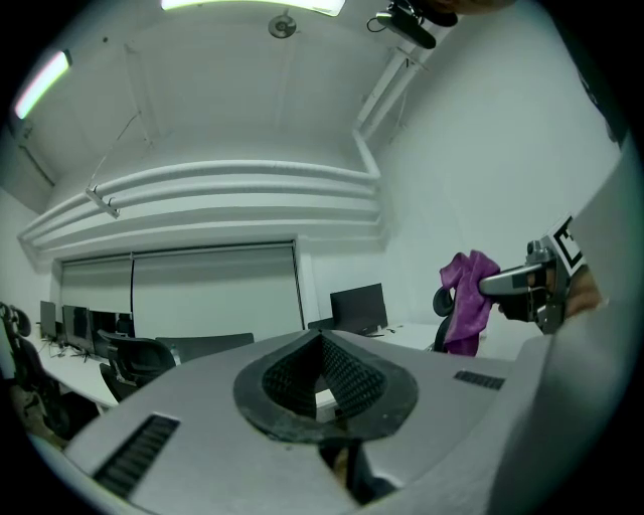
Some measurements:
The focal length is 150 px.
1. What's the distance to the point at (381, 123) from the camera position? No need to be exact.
I'd estimate 5 feet.
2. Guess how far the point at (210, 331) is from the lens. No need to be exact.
It's about 4 feet away.
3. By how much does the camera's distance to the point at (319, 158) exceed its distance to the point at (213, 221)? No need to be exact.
The point at (319, 158) sits 2 feet further back.
